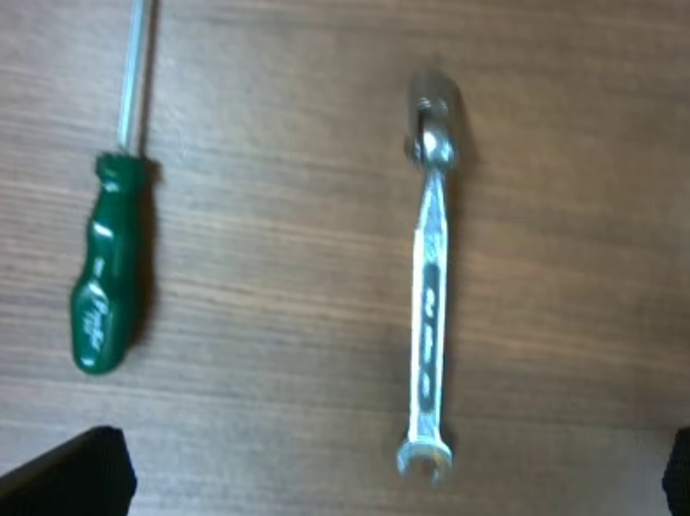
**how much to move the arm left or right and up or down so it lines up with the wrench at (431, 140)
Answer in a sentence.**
The gripper is lined up with the wrench at (431, 140) once it moves 0.009 metres to the right and 0.028 metres up.

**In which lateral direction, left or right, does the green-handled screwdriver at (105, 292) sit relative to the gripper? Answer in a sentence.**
Relative to my fingers, the green-handled screwdriver at (105, 292) is on my left.

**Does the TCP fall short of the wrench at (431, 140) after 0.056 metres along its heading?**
Yes

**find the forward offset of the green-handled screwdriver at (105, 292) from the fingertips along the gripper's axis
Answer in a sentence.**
The gripper's remaining advance to be level with the green-handled screwdriver at (105, 292) is 0.087 metres.

